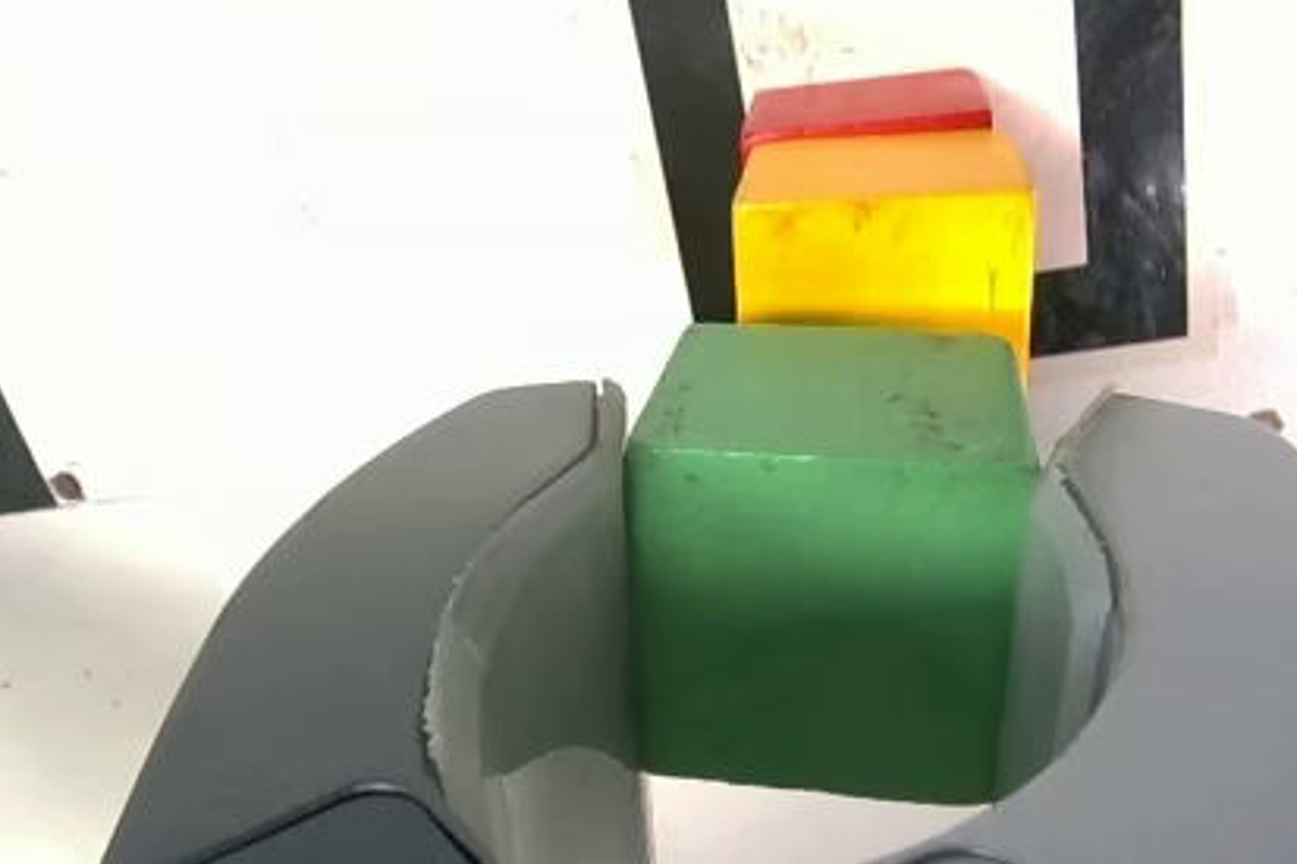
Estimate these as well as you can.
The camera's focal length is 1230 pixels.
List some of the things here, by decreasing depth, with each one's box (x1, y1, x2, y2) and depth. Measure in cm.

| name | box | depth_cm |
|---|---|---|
| red cube | [741, 69, 992, 160] | 20.4 |
| yellow cube | [735, 129, 1036, 368] | 16.1 |

